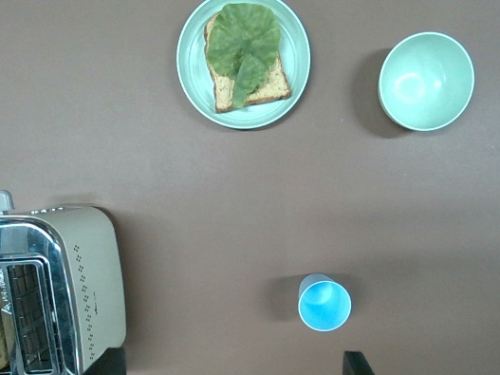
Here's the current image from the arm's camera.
The physical width of the pale green bowl at [427, 75] comes out to 13 centimetres.
The blue cup at [324, 303] is at a depth of 60 centimetres.
From where the picture was taken, the pale green bowl at [427, 75] is about 55 centimetres away.
